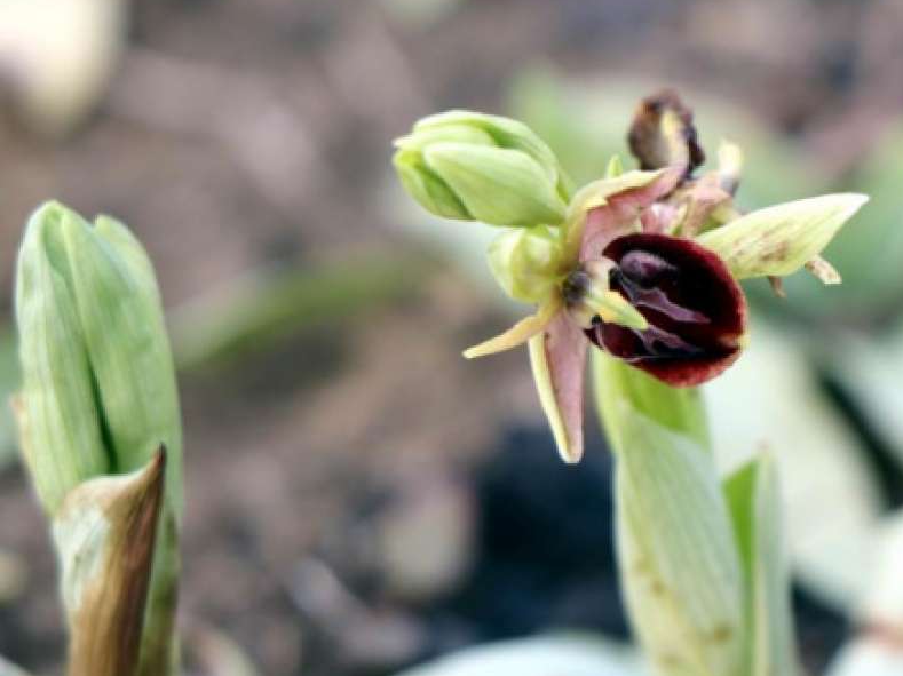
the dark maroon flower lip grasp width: 1 cm
